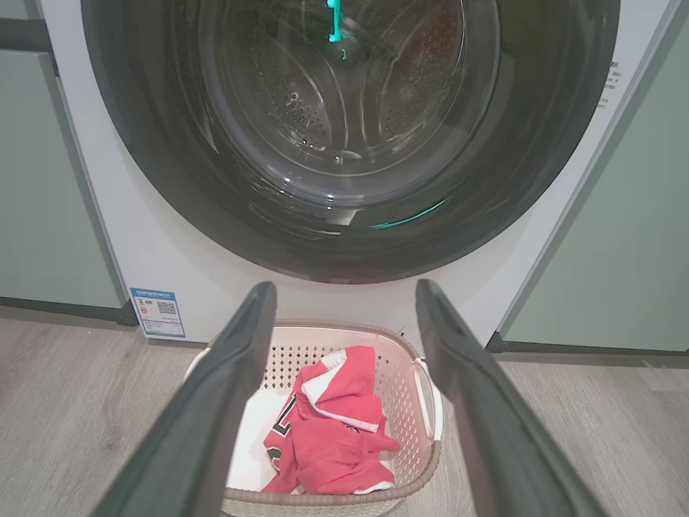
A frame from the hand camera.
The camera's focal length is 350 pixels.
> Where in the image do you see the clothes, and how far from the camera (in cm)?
(328, 431), 41.5 centimeters
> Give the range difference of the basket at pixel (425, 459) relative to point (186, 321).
-20.1 centimeters
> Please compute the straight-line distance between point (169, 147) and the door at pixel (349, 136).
21.2 centimeters
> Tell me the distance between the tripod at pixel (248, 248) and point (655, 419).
not found
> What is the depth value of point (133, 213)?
48.2 centimeters
